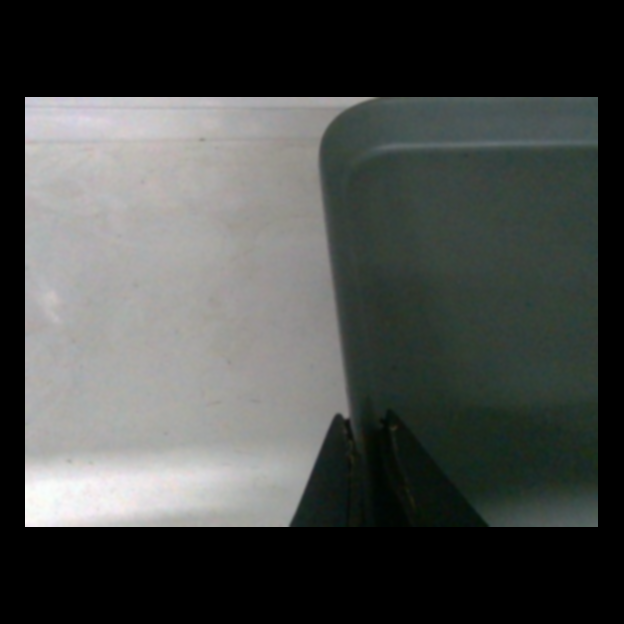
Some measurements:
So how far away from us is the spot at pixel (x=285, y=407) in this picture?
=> About 17.3 cm.
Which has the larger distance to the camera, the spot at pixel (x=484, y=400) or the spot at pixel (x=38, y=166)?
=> The spot at pixel (x=38, y=166).
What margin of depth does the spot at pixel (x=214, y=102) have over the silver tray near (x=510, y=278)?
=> About 15.6 cm.
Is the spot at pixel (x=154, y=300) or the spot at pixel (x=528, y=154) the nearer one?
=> The spot at pixel (x=528, y=154).
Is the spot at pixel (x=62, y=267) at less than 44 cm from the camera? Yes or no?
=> Yes.
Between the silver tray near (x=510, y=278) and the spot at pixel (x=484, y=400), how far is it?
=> About 4.3 cm.
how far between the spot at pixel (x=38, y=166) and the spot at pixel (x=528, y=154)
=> About 28.7 cm.
